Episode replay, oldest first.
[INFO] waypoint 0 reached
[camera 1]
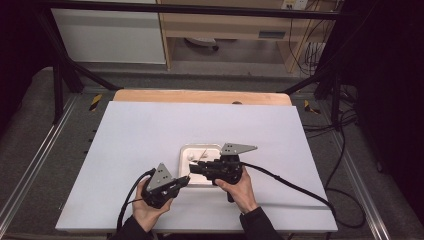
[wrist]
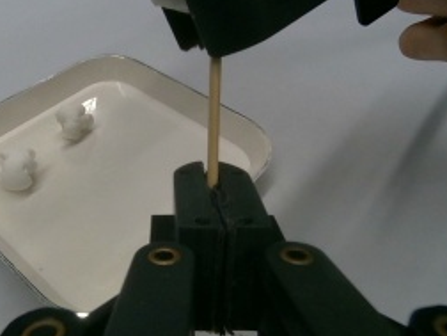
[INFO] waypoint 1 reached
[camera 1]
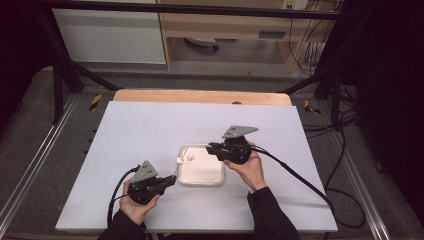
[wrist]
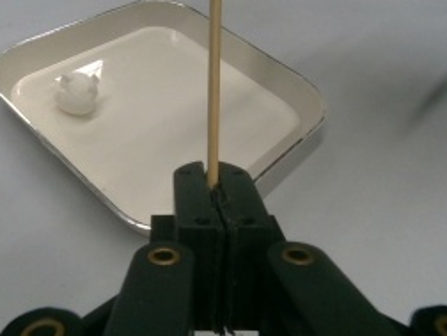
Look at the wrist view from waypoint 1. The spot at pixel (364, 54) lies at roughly 323 mm from the camera.
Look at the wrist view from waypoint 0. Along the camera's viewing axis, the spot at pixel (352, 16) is 390 mm out.
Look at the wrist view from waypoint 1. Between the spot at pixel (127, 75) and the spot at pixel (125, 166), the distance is 72 mm.
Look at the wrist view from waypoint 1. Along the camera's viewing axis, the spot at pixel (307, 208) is 205 mm out.
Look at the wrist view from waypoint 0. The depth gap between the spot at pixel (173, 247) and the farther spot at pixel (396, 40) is 293 mm.
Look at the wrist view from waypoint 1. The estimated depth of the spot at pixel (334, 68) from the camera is 299 mm.
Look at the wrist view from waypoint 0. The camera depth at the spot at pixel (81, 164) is 217 mm.
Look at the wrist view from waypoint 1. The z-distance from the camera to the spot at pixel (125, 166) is 190 mm.
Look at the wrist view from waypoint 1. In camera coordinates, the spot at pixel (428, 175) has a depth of 245 mm.
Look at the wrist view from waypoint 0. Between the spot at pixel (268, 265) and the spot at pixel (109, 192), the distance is 153 mm.
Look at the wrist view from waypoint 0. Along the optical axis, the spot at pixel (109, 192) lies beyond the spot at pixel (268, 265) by 136 mm.
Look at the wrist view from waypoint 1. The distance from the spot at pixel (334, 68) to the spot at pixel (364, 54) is 41 mm.
